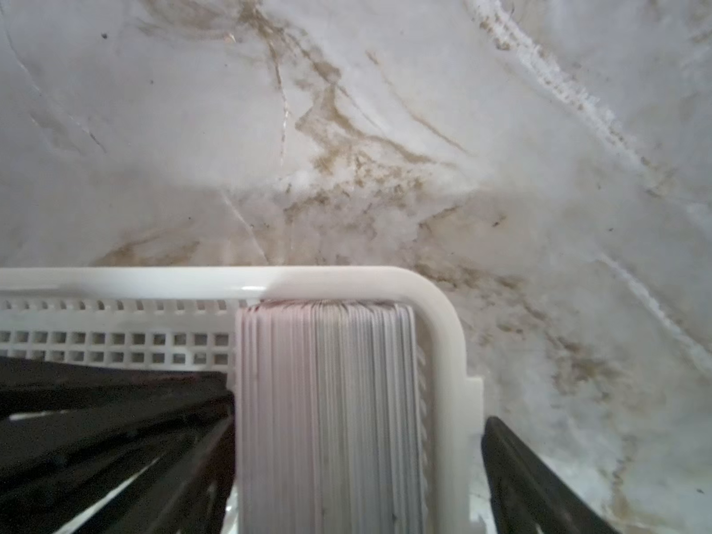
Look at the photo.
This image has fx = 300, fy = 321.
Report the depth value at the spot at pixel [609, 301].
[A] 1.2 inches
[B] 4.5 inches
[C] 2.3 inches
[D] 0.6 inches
B
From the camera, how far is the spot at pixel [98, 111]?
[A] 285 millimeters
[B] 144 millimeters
B
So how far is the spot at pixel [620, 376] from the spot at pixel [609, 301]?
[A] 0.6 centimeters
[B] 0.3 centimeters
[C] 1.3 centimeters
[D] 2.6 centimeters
D
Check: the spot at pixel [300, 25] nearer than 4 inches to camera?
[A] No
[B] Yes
A
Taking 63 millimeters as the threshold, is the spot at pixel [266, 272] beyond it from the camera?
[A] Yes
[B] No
A
